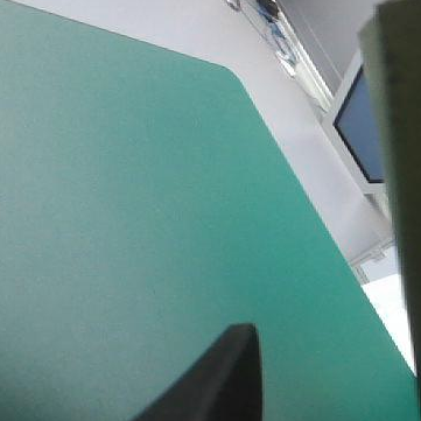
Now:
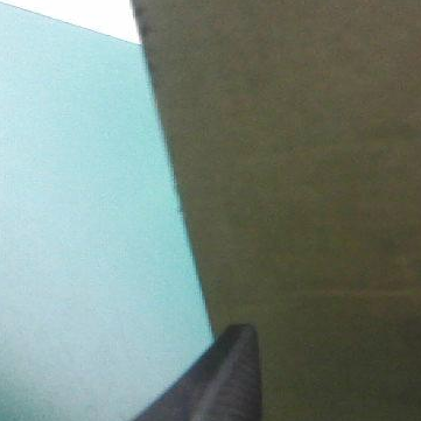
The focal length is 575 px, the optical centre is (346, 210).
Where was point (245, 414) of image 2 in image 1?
on the gripper
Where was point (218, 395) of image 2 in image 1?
on the gripper
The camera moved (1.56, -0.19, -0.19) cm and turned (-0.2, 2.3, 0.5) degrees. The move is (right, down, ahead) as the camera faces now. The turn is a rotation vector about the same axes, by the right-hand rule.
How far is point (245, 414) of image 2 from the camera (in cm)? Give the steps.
Match in image 1: it moves with the camera, so can't triangulate
Depth ≈ 10.4 cm
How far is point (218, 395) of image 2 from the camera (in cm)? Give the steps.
Match in image 1: it moves with the camera, so can't triangulate
Depth ≈ 8.9 cm
